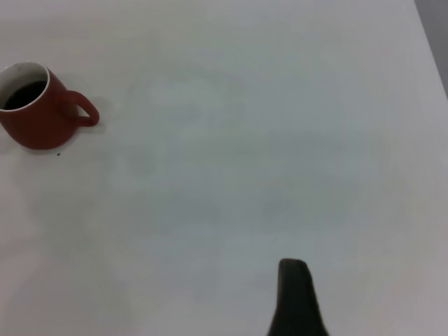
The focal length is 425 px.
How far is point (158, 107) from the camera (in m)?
0.615
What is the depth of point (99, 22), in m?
0.712
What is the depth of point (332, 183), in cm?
53.9
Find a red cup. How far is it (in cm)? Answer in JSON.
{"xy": [39, 118], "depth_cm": 53.5}
